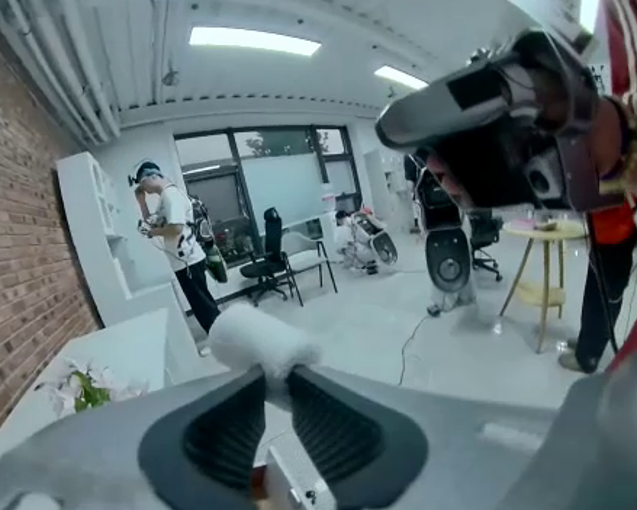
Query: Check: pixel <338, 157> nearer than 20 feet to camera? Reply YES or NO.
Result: YES
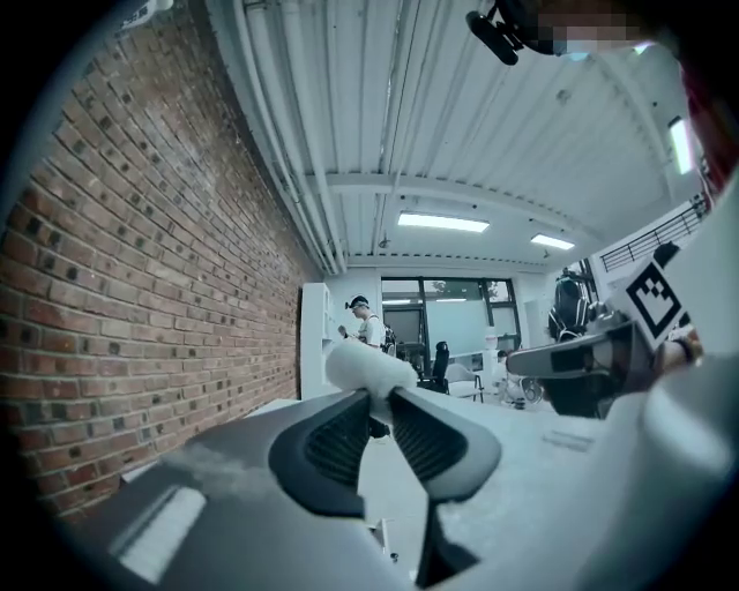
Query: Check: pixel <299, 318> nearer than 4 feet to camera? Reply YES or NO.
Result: NO
